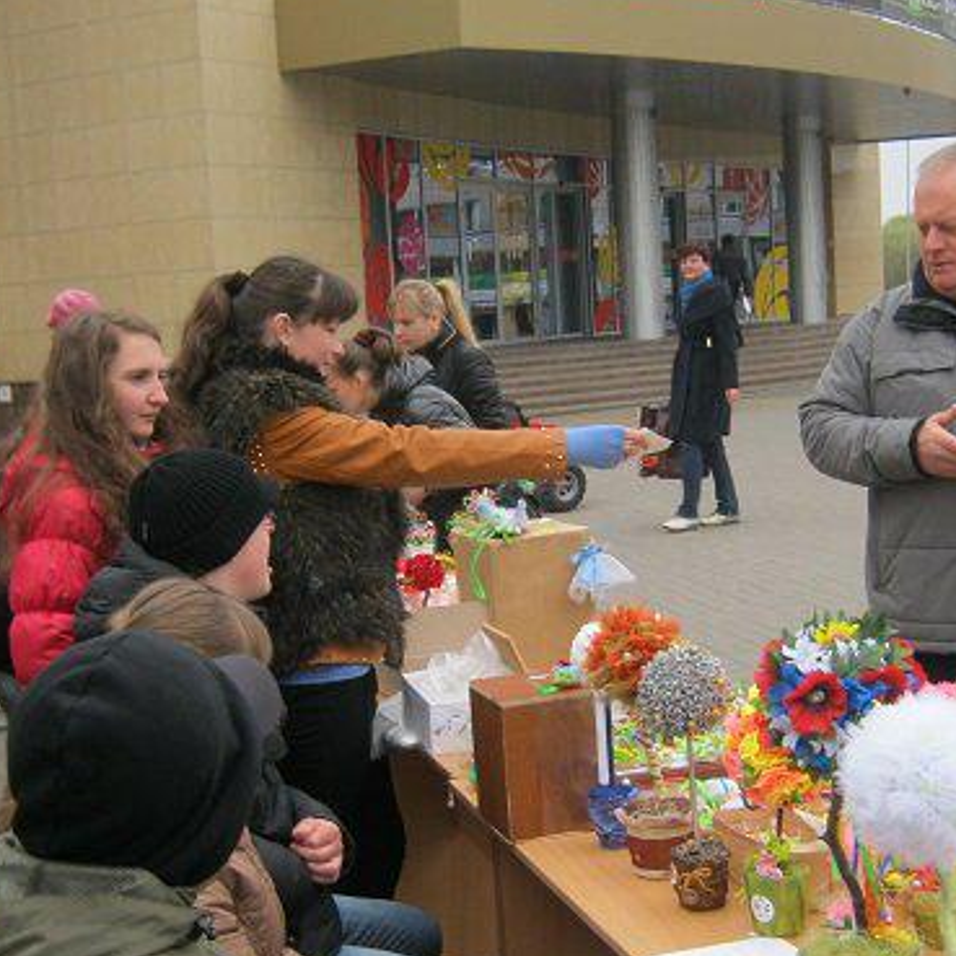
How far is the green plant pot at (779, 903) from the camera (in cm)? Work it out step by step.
Edges: (775, 861), (775, 937)
Actual size ≈ 12.2 cm
Size in the image = 937 − 861 = 76 px
Focal length ≈ 1640 px
Depth = focal length × actual size ÷ size in the image = 1640 × 12.2 ÷ 76 = 263.3 cm
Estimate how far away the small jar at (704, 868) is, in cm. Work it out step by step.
Edges: (701, 834), (701, 912)
Actual size ≈ 13.1 cm
Size in the image = 912 − 834 = 78 px
Depth = focal length × actual size ÷ size in the image = 1640 × 13.1 ÷ 78 = 275.4 cm
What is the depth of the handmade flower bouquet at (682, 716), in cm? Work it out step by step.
Edges: (726, 673), (690, 829)
Actual size ≈ 28.5 cm
Size in the image = √((726 − 690)² + (829 − 673)²) = 160 px
Depth = focal length × actual size ÷ size in the image = 1640 × 28.5 ÷ 160 = 292.1 cm
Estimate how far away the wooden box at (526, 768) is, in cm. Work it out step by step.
Edges: (519, 674), (519, 841)
Actual size ≈ 33.2 cm
Size in the image = 841 − 674 = 167 px
Depth = focal length × actual size ÷ size in the image = 1640 × 33.2 ÷ 167 = 326.0 cm
